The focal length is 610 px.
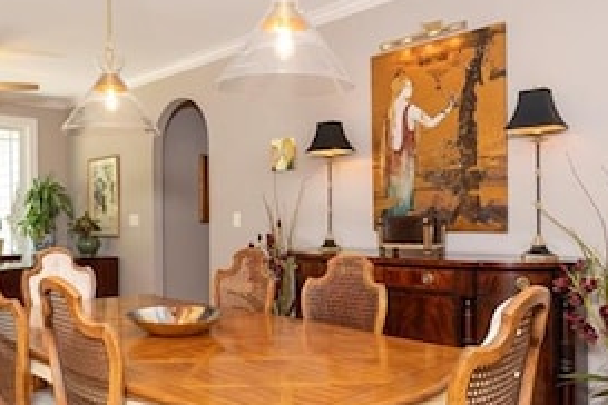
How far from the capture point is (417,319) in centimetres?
327

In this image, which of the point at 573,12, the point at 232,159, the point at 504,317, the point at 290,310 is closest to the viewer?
the point at 504,317

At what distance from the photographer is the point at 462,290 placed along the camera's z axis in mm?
3112

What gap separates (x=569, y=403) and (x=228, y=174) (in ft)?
10.3

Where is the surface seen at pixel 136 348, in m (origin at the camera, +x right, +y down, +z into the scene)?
(-0.59, 0.51, 2.05)

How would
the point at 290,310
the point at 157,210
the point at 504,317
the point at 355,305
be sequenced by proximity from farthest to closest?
1. the point at 157,210
2. the point at 290,310
3. the point at 355,305
4. the point at 504,317

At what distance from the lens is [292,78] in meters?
2.41

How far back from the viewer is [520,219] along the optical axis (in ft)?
11.4

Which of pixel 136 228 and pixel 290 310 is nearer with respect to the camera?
pixel 290 310

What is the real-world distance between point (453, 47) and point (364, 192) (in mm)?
1060

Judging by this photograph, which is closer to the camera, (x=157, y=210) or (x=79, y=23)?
(x=79, y=23)

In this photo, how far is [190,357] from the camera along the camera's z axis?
193 centimetres

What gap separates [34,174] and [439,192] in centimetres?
526

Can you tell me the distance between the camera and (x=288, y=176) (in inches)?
184

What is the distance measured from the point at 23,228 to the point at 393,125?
4840 millimetres

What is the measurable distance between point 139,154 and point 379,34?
316 cm

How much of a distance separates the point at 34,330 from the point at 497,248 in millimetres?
2504

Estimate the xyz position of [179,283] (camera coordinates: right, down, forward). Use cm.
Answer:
(-133, 86, 629)

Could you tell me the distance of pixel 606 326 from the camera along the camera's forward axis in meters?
2.88

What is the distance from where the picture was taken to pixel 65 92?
683 centimetres

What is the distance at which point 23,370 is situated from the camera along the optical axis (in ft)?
6.37

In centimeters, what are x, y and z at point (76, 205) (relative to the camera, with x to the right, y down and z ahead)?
(-281, 5, 726)

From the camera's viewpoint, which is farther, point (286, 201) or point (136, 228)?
point (136, 228)
